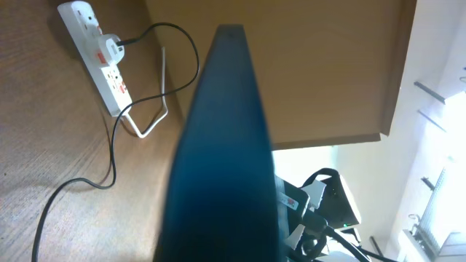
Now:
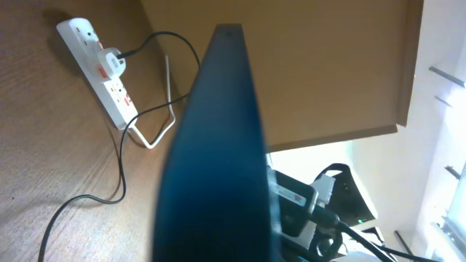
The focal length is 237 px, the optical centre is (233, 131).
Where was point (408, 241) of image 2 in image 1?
[382, 246]
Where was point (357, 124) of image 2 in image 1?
[344, 130]
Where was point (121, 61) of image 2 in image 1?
[120, 48]
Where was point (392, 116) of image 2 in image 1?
[377, 125]
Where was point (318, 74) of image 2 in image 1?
[310, 79]
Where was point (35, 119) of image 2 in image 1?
[31, 98]
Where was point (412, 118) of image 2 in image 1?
[395, 128]
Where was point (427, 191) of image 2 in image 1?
[404, 200]
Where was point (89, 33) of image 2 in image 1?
[89, 17]
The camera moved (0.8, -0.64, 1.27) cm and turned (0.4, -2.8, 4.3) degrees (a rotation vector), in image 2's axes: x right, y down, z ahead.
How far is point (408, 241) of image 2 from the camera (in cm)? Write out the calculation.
Same point in image 1: (382, 246)
Lens distortion: small
Corrected for the turn = (382, 246) rotated by (-0.4, 2.8, -4.3) degrees = (408, 240)
Parallax in y = 240 - 241 = -1 px, too small to triangulate
Depth ≈ 374.3 cm
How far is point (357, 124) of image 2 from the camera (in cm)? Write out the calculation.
Same point in image 1: (344, 130)
Lens distortion: small
Corrected for the turn = (344, 130) rotated by (-0.4, 2.8, -4.3) degrees = (358, 123)
Parallax in x = 358 - 357 = 1 px, too small to triangulate
Depth ≈ 90.2 cm
